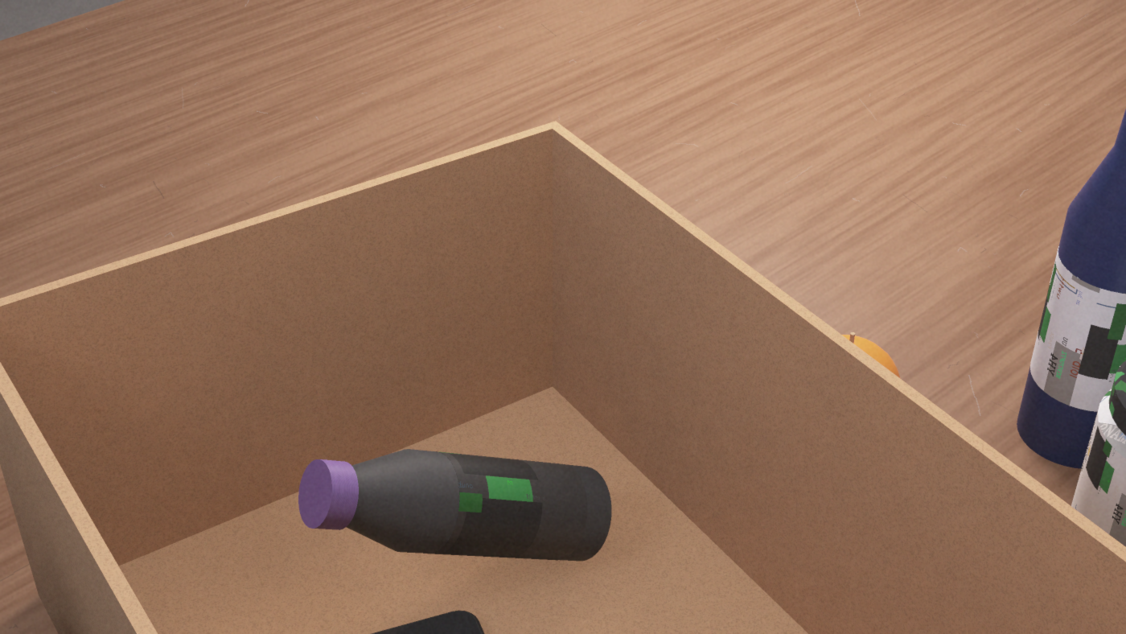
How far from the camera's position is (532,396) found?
846 millimetres

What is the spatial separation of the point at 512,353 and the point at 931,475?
293 millimetres

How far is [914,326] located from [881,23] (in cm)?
42.2

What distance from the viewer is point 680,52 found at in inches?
47.18

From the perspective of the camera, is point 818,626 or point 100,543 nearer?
point 100,543

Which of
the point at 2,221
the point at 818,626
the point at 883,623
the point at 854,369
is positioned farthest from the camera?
the point at 2,221

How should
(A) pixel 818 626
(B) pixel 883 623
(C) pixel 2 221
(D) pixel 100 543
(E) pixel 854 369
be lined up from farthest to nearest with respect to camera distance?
1. (C) pixel 2 221
2. (A) pixel 818 626
3. (B) pixel 883 623
4. (E) pixel 854 369
5. (D) pixel 100 543

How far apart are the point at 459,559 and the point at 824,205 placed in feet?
1.329

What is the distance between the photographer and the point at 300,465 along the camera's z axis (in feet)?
2.538

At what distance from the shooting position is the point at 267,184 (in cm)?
103.4

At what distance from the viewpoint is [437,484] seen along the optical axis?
0.665 meters

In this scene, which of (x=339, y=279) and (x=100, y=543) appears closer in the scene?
(x=100, y=543)

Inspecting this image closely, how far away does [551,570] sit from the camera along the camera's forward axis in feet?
2.421

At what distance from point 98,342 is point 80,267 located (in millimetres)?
306

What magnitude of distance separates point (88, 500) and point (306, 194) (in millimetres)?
363

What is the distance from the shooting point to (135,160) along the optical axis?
3.477 ft

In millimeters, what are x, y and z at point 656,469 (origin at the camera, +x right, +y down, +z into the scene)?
(49, 79, 780)

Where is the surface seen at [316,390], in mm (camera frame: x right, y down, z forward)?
(-124, 37, 754)

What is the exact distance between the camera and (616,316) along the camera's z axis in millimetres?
762

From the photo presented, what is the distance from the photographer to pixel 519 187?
0.761m

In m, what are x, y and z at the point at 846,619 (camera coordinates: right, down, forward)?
(0.127, 0.136, 0.674)

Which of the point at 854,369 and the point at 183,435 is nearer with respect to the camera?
the point at 854,369

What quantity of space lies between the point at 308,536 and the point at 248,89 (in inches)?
19.48
